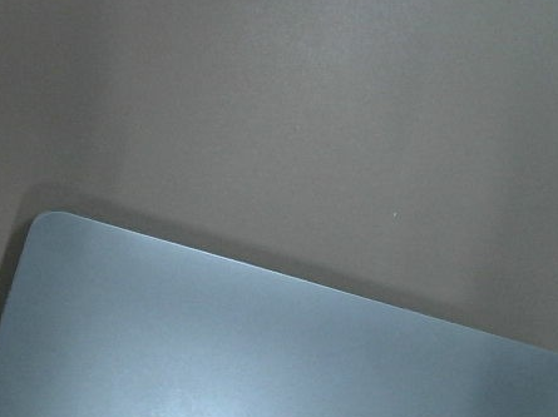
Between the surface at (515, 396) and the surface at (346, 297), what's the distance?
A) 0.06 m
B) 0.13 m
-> B
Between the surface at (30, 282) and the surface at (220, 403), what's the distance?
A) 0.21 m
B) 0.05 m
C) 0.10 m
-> C
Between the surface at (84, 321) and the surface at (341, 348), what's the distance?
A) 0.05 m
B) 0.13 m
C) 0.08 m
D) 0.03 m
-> B
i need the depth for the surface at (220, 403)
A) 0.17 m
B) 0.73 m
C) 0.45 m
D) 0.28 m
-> D
